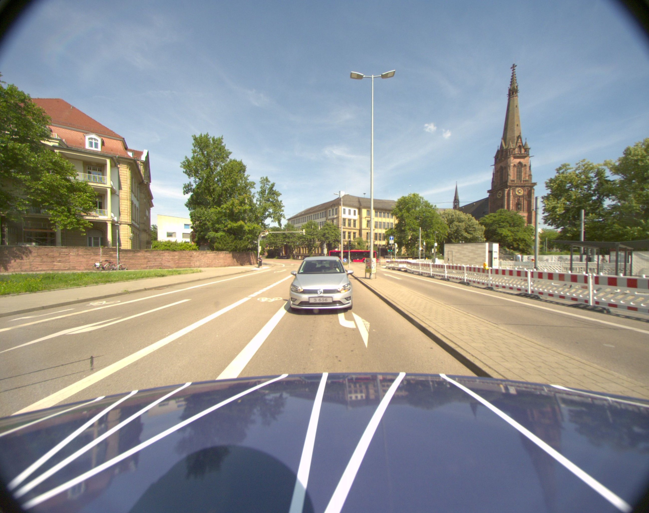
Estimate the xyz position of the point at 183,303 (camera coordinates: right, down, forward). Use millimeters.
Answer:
(-5426, 1683, 8676)

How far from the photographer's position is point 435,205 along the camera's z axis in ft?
216

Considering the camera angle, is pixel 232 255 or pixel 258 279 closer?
pixel 258 279

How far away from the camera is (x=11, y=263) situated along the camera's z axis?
1904cm

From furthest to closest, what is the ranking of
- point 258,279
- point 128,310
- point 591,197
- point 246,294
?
point 591,197 > point 258,279 > point 246,294 > point 128,310

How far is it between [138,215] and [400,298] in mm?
50285

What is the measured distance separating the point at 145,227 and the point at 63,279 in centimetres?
3378

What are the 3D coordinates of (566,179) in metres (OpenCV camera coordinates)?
(46.18, -15.24, 43.76)

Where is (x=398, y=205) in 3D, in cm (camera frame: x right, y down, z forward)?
(2294, -1681, 7218)

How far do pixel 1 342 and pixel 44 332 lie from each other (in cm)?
67

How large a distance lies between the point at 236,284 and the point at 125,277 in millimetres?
8376

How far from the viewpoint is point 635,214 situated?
1529 inches

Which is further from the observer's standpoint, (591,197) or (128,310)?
(591,197)

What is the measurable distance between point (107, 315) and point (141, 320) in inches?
61.4

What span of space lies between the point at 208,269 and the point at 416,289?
24872 mm

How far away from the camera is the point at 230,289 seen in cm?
1231

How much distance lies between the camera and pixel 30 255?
64.3ft

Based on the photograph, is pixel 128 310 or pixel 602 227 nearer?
pixel 128 310

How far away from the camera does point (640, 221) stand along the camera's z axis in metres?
34.6

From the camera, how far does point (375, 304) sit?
25.3 ft

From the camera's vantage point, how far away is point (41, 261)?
19.9m

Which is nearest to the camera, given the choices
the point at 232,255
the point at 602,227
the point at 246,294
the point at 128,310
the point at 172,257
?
the point at 128,310

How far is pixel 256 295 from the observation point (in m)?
10.2
